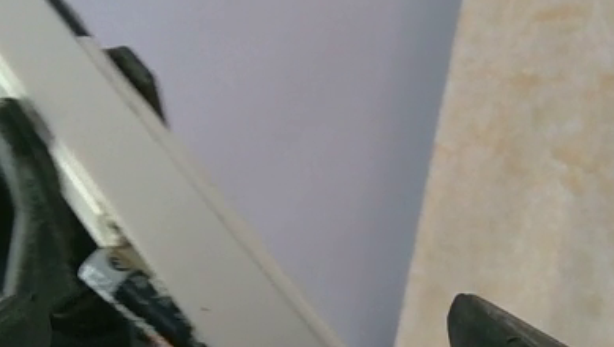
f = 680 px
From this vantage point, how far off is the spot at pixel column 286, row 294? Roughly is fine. Depth: 0.13 meters.
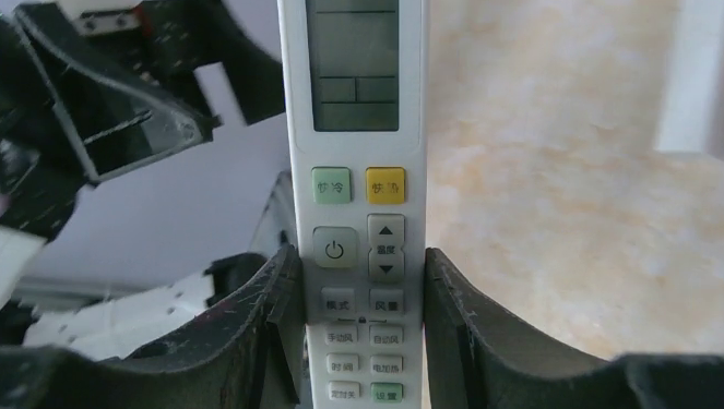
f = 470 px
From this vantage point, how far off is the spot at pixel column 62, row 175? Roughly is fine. Depth: 0.36 meters.
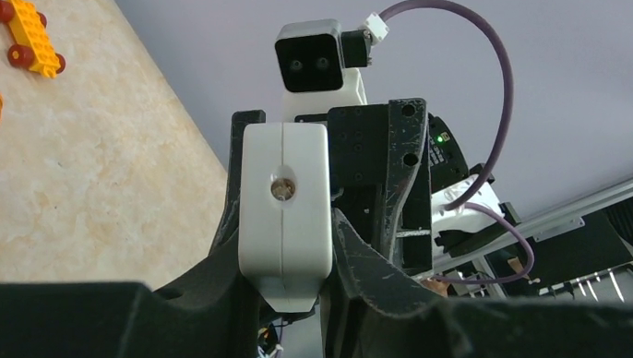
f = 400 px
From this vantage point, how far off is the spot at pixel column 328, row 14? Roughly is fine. Depth: 0.78 meters.
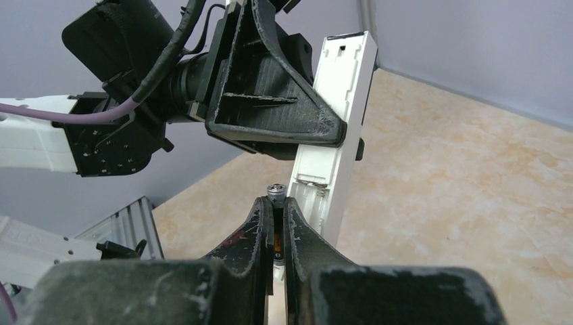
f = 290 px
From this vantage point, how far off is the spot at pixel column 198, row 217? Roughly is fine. Depth: 0.61 meters.
